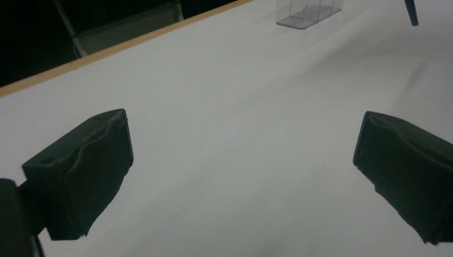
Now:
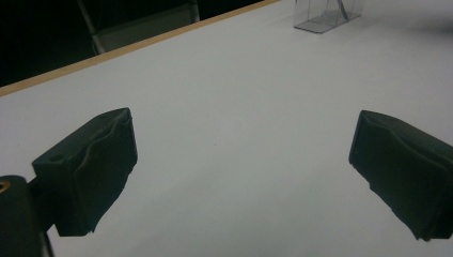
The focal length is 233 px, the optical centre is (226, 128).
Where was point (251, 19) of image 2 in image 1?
[234, 17]
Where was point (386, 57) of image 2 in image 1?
[367, 50]
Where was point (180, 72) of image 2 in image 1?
[163, 73]
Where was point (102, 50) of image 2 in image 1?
[83, 53]
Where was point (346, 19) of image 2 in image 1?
[328, 14]
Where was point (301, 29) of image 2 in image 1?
[284, 25]
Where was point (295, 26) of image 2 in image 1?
[277, 22]
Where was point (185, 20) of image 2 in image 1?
[168, 20]
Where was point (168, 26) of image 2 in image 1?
[151, 26]
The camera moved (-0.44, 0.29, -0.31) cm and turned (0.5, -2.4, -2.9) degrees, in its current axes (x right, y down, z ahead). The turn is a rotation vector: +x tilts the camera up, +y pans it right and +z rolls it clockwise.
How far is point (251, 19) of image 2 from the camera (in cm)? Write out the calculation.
In image 1: (234, 17)
Lens distortion: small
Without the rotation = (234, 17) rotated by (-0.5, 2.4, 2.9) degrees = (249, 20)
Disparity in x = 249 − 251 = -2 px, too small to triangulate
Depth by eye ≈ 47.5 cm
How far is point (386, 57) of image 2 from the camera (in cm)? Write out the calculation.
In image 1: (367, 50)
Lens distortion: small
Without the rotation = (367, 50) rotated by (-0.5, 2.4, 2.9) degrees = (384, 58)
Disparity in x = 384 − 386 = -2 px, too small to triangulate
Depth by eye ≈ 30.9 cm
